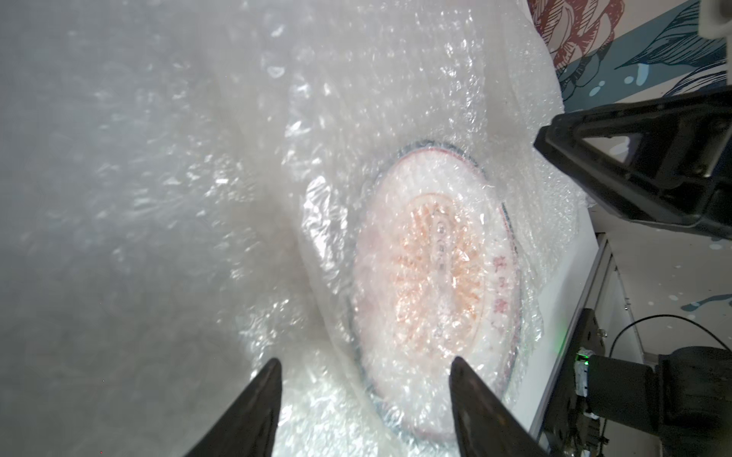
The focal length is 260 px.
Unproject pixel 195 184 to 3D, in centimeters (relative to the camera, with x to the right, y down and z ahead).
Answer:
(-7.1, -1.5, 10.8)

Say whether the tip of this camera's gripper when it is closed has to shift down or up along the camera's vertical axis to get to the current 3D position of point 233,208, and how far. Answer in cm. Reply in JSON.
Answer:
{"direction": "up", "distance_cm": 5.7}

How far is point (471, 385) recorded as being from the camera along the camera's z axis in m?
0.079

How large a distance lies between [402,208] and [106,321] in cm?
14.5

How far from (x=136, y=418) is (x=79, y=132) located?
0.097 metres

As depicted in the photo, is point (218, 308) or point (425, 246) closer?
point (218, 308)

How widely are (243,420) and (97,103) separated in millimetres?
114

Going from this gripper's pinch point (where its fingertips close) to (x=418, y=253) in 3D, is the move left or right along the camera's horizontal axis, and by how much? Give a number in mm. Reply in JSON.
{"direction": "right", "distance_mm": 36}

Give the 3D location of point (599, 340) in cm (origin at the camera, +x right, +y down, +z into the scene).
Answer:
(33.4, 15.6, 36.4)

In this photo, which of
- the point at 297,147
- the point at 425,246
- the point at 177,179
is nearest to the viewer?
the point at 177,179

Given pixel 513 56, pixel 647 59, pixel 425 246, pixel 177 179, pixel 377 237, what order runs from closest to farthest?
pixel 177 179, pixel 377 237, pixel 425 246, pixel 513 56, pixel 647 59

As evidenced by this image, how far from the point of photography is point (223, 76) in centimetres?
11.9

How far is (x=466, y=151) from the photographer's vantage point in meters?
0.226

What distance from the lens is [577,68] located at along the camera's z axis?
442 mm

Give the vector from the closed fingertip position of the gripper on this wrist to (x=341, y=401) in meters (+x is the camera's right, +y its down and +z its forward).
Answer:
(-0.012, 0.038, 0.041)

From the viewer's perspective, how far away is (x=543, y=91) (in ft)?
1.268

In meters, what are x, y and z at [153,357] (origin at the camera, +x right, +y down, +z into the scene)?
(-0.078, 0.047, 0.095)

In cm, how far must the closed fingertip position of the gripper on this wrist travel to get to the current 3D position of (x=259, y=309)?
5.5

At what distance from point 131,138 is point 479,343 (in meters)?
0.240

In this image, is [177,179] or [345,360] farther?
[345,360]

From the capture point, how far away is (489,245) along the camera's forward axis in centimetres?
22.5

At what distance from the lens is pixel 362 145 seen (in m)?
0.156

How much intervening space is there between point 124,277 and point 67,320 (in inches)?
0.72

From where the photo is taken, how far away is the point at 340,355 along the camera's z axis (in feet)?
0.453

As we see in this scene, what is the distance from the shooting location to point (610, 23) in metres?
0.393

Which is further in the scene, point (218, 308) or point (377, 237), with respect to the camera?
point (377, 237)
